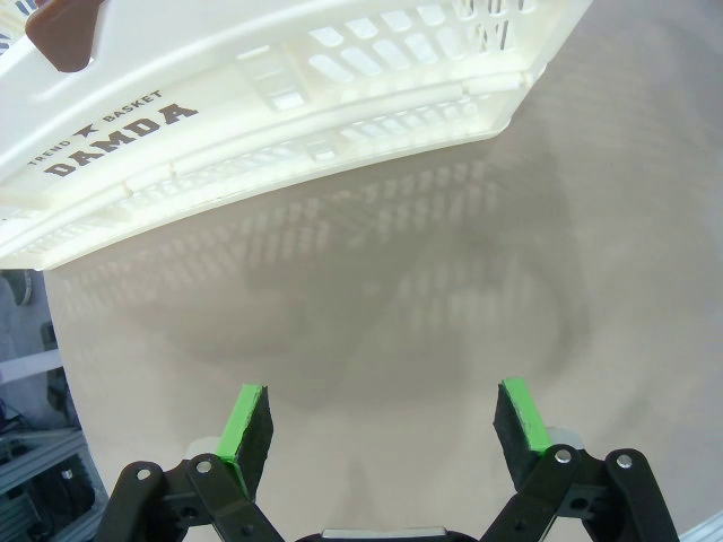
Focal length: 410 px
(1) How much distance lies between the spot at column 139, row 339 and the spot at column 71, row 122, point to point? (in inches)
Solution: 8.0 in
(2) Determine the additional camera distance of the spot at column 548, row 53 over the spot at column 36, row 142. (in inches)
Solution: 1.2 in
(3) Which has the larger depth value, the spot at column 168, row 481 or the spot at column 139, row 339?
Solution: the spot at column 139, row 339
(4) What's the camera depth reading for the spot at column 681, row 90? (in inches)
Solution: 8.8 in
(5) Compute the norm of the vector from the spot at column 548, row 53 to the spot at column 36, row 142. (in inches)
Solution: 7.4 in
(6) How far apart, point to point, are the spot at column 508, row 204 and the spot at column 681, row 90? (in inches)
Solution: 7.4 in
